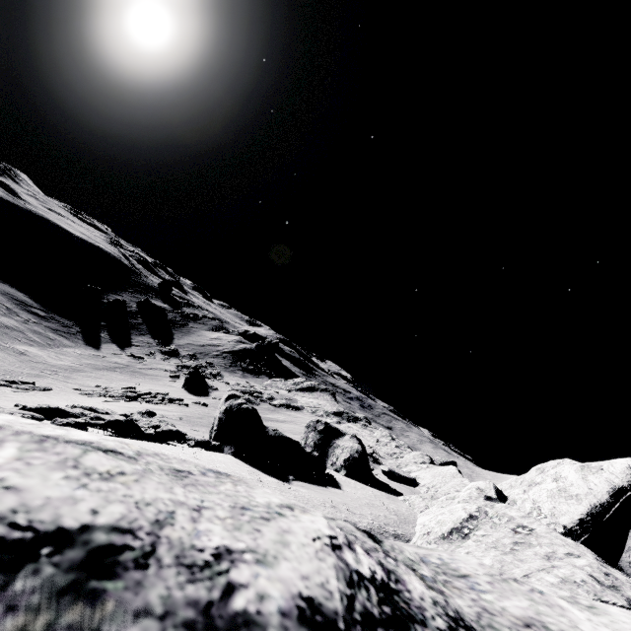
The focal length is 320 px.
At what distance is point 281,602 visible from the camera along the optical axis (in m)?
0.34

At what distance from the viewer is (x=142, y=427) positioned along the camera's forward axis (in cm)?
1116

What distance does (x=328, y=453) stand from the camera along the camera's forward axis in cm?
1152

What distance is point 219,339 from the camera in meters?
54.0

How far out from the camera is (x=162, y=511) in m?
0.41

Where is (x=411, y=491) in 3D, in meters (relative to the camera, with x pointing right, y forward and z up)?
(4.15, 13.62, -7.60)

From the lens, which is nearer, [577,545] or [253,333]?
[577,545]

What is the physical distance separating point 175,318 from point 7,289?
2263 cm

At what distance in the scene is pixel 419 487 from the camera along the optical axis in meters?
15.4

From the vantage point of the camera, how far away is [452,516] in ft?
13.9

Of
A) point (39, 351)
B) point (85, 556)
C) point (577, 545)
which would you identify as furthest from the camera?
point (39, 351)

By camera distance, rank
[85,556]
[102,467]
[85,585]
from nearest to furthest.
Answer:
[85,585] → [85,556] → [102,467]

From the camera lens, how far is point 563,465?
4.39 meters

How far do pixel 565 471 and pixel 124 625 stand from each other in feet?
18.2

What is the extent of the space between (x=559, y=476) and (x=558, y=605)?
4.79 m

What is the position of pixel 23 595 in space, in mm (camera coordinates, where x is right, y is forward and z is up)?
(-231, 250, -222)

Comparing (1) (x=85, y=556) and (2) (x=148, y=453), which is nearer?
(1) (x=85, y=556)

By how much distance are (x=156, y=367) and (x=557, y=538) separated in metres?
41.1

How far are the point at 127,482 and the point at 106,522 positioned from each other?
0.29ft

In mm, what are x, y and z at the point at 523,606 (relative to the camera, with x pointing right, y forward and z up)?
(380, 577, -533)

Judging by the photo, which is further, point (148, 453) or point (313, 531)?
point (148, 453)

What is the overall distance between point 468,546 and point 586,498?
5.19ft

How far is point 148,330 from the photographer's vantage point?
50125 mm
